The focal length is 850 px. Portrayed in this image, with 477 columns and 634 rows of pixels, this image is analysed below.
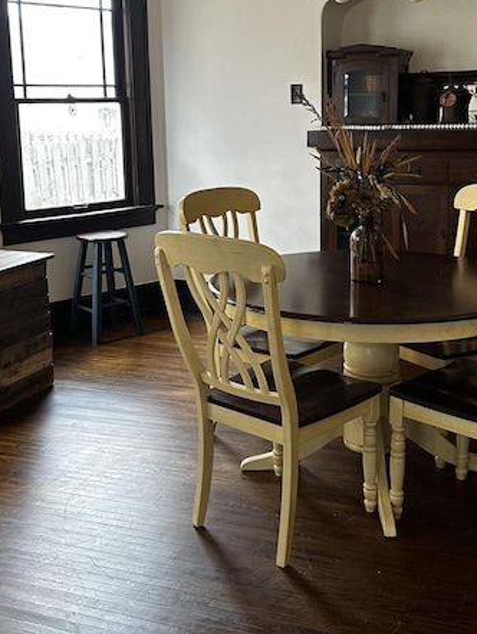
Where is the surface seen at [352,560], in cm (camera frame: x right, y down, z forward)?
(35, 75, 272)

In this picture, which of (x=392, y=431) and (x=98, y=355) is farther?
(x=98, y=355)

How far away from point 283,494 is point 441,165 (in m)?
2.94

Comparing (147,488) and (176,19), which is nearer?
(147,488)

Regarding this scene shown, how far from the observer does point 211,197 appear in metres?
3.82

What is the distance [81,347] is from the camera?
16.6 ft

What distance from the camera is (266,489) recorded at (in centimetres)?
322

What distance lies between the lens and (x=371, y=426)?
2.87 meters

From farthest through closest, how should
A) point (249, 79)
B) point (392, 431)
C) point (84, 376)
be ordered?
point (249, 79)
point (84, 376)
point (392, 431)

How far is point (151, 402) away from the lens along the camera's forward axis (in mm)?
4126

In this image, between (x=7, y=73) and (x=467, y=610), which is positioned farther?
(x=7, y=73)

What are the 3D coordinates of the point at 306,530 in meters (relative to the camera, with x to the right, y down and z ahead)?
(0.23, 0.70, 2.91)

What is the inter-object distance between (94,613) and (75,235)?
314cm

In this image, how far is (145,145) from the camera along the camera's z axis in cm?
560

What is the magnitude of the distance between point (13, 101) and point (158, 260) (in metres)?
2.64

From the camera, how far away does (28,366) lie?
4209mm

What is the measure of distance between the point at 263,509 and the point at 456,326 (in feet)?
3.15

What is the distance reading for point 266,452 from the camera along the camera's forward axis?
140 inches

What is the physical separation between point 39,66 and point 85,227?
102cm

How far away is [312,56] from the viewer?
17.2 ft

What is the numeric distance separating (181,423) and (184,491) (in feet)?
2.13

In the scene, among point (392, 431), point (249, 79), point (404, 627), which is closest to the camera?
point (404, 627)

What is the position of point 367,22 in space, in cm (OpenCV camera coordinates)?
(87, -200, 561)
